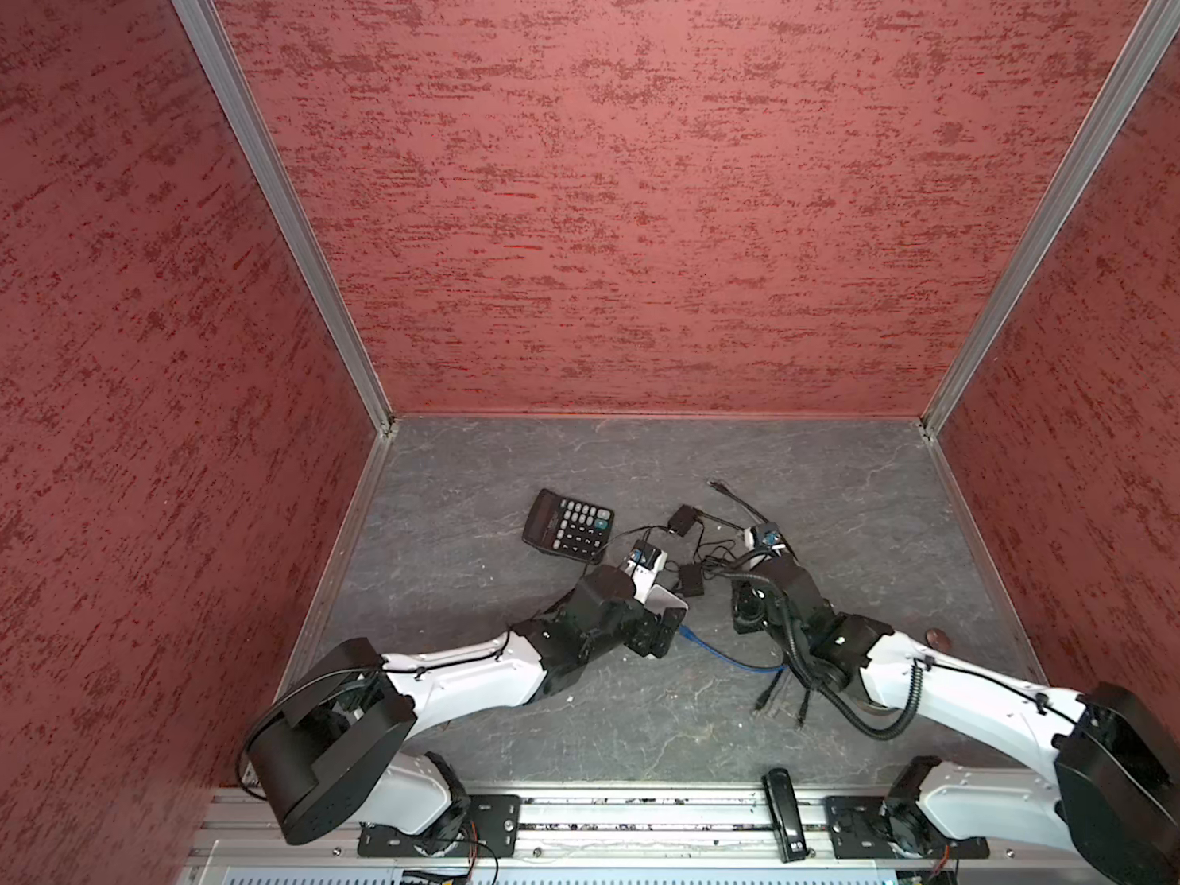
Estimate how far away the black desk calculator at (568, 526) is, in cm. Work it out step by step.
Edges: (559, 556), (577, 497)
Real size ≈ 11.7 cm
Apparent size = √((577 − 559)² + (556 − 497)²) = 62 px
Focal length ≈ 580 px
Depth = focal length × real size / apparent size = 580 × 11.7 / 62 = 109.5 cm
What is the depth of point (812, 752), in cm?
82.1
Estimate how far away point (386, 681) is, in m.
0.47
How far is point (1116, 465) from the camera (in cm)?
80.9
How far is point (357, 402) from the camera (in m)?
1.18
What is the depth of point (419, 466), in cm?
115.2
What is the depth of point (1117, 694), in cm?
45.6
